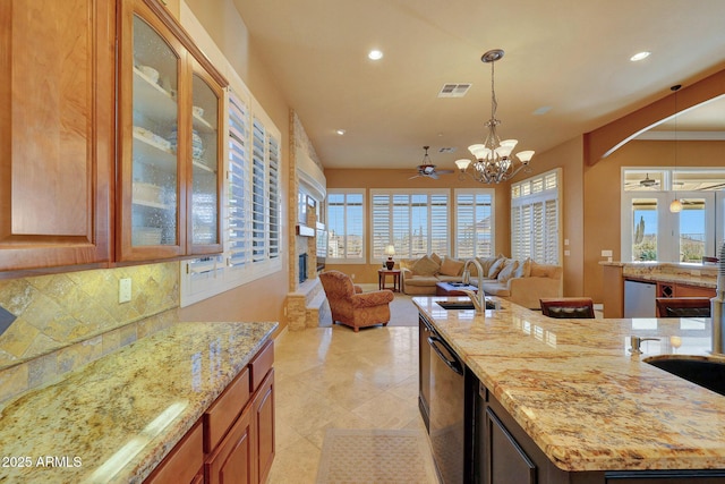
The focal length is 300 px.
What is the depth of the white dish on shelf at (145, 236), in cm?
111.9
